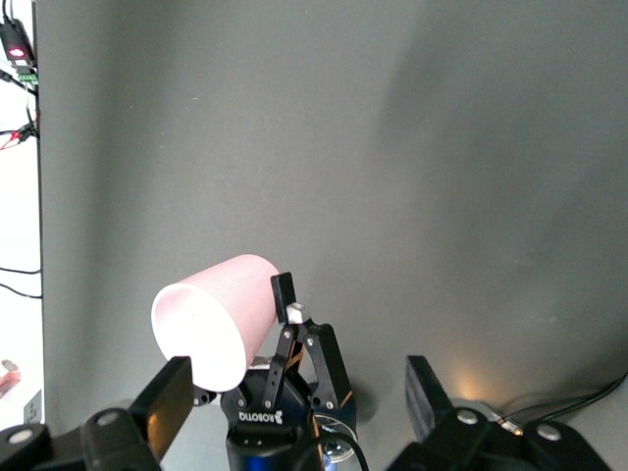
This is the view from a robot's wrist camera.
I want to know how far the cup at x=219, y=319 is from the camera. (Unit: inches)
10.4
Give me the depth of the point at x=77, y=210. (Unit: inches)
27.6
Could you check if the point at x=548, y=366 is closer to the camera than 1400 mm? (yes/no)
Yes.
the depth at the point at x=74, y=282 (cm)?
79.0
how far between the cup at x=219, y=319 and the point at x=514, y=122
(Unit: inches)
20.0
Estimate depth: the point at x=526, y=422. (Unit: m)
0.831
